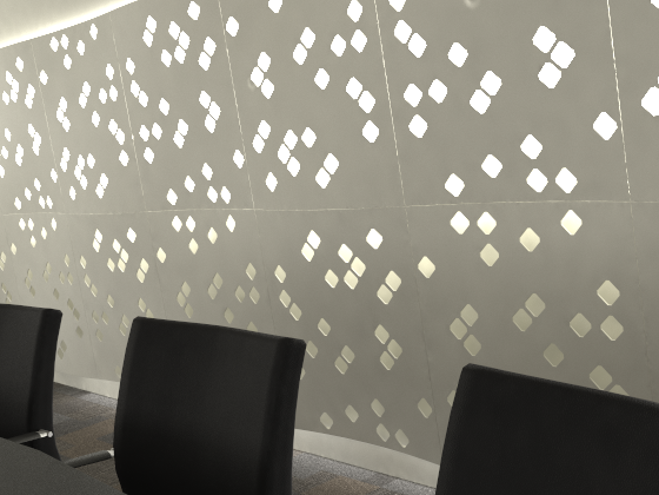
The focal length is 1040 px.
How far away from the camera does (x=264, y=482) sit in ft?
4.46

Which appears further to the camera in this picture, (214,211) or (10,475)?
(214,211)

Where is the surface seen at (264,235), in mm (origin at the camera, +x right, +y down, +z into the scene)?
(-184, -35, 2933)

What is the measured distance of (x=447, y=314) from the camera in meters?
2.47

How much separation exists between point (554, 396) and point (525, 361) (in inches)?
50.9

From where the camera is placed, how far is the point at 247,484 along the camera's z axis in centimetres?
140

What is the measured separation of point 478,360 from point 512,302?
0.59 ft

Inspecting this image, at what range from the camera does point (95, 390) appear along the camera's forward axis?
4.15 metres

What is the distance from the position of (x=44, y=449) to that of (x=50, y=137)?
84.3 inches

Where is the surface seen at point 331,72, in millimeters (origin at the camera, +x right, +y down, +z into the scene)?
(3, -428, 2582)

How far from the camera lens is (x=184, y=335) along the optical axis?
160cm

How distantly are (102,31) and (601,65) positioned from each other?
1.87 meters

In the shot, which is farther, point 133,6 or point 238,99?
point 133,6

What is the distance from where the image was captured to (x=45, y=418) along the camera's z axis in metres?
1.88

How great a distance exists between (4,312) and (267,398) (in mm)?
877

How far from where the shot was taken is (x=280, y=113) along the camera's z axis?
276 centimetres

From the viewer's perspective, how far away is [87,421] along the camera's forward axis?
3784 mm

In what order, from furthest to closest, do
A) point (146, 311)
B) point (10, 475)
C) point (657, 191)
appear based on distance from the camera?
1. point (146, 311)
2. point (657, 191)
3. point (10, 475)

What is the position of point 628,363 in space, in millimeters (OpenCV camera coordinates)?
(587, 230, 2127)

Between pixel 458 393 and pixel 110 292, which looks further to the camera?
pixel 110 292

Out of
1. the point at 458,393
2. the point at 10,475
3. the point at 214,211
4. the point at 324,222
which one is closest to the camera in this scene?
the point at 458,393

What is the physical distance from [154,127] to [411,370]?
1.29 m

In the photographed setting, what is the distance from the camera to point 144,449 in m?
1.62
